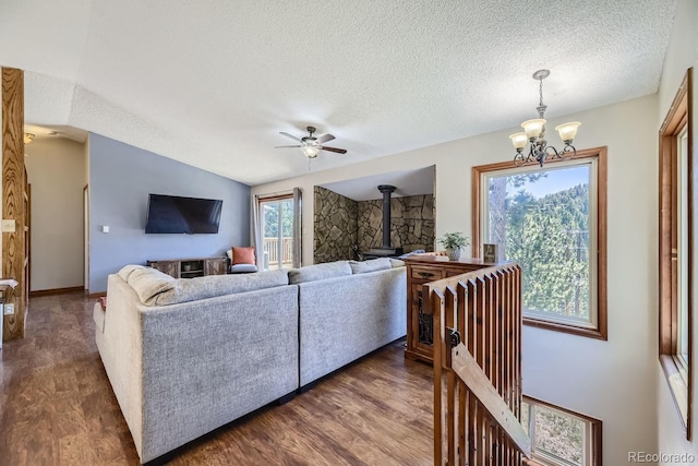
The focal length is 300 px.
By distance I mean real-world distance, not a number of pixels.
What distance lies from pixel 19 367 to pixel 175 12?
333 cm

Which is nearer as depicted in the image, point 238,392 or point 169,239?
point 238,392

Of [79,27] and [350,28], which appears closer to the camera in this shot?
[350,28]

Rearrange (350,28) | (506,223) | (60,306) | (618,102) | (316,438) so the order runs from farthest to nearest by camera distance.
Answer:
(60,306) → (506,223) → (618,102) → (350,28) → (316,438)

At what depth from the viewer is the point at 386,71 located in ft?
8.54

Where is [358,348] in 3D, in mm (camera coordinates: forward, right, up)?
(2732, 85, -1055)

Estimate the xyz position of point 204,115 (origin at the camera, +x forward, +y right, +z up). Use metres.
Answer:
(3.95, -1.90, 1.55)

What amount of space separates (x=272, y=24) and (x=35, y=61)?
2975 mm

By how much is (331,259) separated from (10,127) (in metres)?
4.72

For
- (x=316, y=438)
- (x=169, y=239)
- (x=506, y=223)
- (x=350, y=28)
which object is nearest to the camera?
(x=316, y=438)

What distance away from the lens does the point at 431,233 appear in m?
5.32

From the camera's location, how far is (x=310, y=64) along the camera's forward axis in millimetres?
2648

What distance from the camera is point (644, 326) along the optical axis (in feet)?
8.27

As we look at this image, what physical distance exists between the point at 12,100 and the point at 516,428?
5784mm

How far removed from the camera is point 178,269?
20.2 ft

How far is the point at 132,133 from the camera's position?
5.12 metres

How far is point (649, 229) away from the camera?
8.19ft

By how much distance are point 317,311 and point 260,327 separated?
502 mm

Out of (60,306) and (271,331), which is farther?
(60,306)

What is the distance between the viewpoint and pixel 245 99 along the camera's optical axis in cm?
340

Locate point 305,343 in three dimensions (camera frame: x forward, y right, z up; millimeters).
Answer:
(2270, -327, -835)

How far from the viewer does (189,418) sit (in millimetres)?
1687

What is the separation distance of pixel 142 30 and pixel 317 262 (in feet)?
13.6
